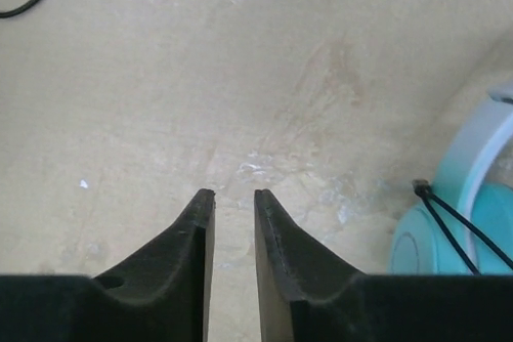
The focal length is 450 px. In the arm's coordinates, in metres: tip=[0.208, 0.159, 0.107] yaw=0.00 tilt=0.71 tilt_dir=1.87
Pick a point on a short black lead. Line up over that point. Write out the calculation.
Short black lead: at (449, 231)
Where the gripper would land: (280, 138)
Offset right in the picture ≈ 0.077 m
Offset up in the picture ≈ -0.022 m
Picture right, in the arm's axes = (cos(yaw), sin(yaw)) = (cos(0.00), sin(0.00)) = (1.000, 0.000)
Picture up, in the arm's axes = (-sin(yaw), cos(yaw)) = (0.000, 1.000)
Move = offset right × picture right + offset up × picture up = 0.077 × (1.000, 0.000) + (-0.022) × (0.000, 1.000) = (0.077, -0.022) m
New position = tip + move = (0.208, 0.159) + (0.077, -0.022) = (0.285, 0.137) m
Length of the move = √(0.077² + (-0.022)²) = 0.080 m
Already lined up (within 0.02 m)? 0.080 ≥ 0.02, so no
